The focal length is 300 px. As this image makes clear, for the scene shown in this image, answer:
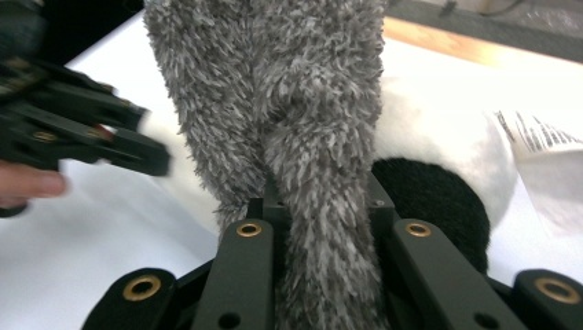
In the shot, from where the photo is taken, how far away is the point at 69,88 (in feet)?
0.667

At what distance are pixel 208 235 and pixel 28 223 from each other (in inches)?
7.90

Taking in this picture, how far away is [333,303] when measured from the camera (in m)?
0.068

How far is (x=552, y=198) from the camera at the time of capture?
0.236 meters

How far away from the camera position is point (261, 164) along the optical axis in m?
0.096

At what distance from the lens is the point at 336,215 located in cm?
7.2

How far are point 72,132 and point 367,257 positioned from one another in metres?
0.175

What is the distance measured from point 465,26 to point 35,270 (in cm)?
169.7

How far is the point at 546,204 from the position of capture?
235mm

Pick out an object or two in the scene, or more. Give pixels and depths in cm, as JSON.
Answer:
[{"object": "shaggy grey cloth", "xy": [289, 90], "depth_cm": 7.9}]

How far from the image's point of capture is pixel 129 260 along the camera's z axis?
266 millimetres

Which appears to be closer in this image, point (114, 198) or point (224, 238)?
point (224, 238)

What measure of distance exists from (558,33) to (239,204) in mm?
1738

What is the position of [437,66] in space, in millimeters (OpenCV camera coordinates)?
(164, -109, 331)

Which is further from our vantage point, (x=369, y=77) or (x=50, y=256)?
(x=50, y=256)

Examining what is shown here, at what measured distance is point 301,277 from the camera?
0.237ft

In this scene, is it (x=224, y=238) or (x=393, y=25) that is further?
(x=393, y=25)

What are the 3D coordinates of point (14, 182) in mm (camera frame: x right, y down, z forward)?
(-169, 11, 182)
